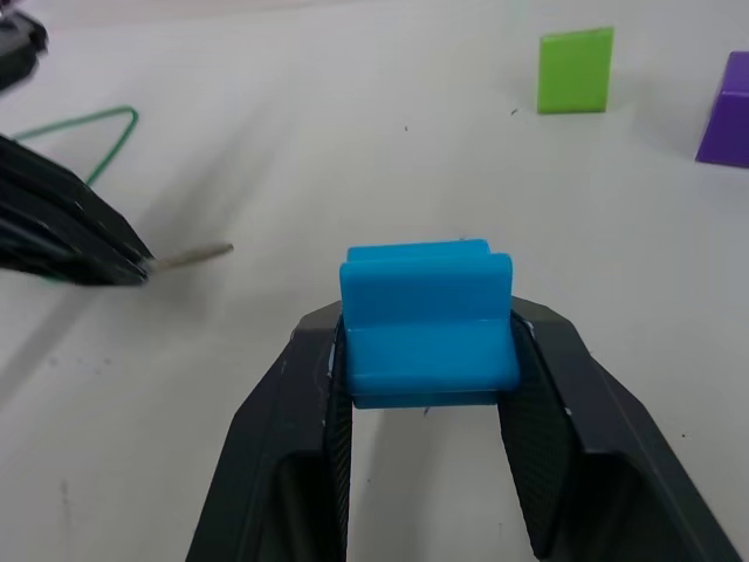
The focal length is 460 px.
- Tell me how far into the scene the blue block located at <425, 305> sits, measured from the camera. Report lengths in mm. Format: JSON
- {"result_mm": 80}
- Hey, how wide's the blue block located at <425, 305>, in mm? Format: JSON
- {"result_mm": 28}
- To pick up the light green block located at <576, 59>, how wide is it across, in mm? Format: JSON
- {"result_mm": 29}
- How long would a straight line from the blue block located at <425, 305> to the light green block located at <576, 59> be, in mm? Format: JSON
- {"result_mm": 172}
